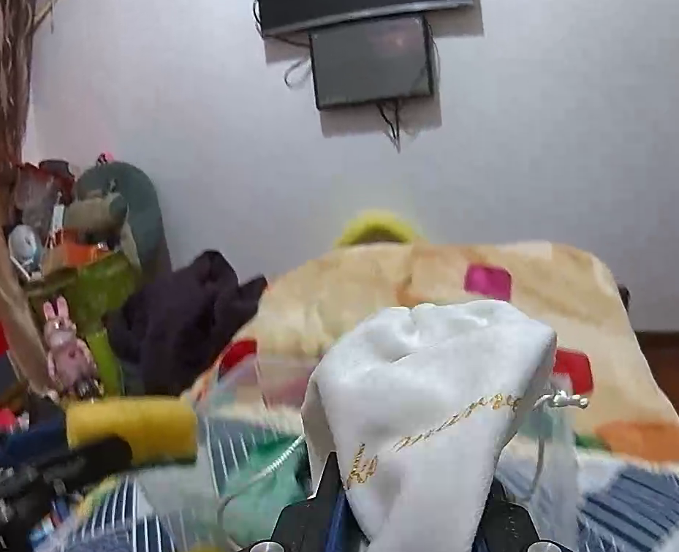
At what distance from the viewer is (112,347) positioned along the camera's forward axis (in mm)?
970

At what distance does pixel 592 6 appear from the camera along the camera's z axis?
1.153 metres

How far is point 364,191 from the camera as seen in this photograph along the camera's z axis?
5.199ft

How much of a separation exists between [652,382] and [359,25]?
4.358 ft

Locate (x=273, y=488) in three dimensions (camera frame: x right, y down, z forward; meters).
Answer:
(-0.046, 0.136, 0.270)

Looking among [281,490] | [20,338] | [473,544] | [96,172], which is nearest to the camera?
[473,544]

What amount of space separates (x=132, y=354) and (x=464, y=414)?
3.220 ft

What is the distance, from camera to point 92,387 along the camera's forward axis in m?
0.992

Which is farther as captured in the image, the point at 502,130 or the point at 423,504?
the point at 502,130

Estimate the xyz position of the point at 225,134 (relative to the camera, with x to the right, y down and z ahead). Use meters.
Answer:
(-0.440, -0.547, 1.641)

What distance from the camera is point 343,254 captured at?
0.923m

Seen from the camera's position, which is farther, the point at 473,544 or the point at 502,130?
the point at 502,130

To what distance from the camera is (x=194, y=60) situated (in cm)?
157.0

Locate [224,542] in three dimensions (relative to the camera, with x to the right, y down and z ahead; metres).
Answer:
(-0.071, 0.147, 0.220)

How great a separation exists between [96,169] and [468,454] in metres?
2.051

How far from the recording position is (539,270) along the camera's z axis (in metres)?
0.770

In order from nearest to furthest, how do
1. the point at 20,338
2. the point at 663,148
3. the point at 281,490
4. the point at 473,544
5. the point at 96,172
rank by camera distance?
the point at 473,544, the point at 281,490, the point at 663,148, the point at 20,338, the point at 96,172

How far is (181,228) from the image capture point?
181.2 centimetres

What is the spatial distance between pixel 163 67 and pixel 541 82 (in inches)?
55.27

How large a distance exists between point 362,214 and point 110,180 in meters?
1.060

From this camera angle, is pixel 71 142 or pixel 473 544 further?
pixel 71 142

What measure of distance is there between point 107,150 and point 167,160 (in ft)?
1.132

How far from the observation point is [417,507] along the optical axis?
0.256 feet
